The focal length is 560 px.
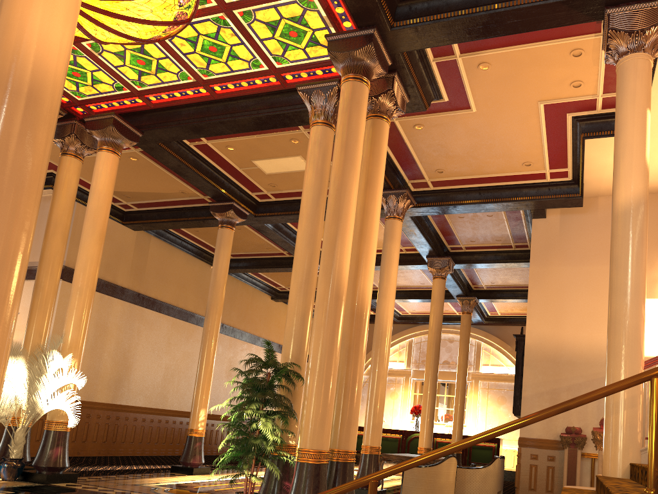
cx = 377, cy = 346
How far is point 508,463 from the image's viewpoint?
71.1 feet

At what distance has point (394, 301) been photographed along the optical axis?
10841 mm

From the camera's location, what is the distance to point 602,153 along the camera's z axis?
9776 mm

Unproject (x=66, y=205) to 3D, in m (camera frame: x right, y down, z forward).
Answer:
(-5.19, -2.37, 9.40)

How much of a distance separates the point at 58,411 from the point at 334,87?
626 centimetres

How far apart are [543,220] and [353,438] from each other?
282 inches

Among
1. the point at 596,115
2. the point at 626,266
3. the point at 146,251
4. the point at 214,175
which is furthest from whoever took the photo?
the point at 146,251

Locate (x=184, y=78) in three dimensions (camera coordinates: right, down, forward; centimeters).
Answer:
(-290, -406, 845)

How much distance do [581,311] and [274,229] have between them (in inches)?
297

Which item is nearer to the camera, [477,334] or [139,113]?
[139,113]

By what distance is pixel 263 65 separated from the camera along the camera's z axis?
7.98 meters

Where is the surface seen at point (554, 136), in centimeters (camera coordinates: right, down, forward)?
(294, -345, 918)

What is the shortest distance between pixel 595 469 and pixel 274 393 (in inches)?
274

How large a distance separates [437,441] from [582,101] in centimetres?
1361

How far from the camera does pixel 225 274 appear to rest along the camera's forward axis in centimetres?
1228

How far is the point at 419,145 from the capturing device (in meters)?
9.81

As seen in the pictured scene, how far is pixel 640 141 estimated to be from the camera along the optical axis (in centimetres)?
582

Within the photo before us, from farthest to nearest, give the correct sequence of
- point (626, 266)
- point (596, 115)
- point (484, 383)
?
point (484, 383) > point (596, 115) > point (626, 266)

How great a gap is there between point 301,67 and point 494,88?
9.16ft

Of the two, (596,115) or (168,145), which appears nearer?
(596,115)

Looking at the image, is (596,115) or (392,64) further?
(596,115)

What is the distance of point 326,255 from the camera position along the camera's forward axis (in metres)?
6.46

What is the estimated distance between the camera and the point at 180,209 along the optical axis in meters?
13.7
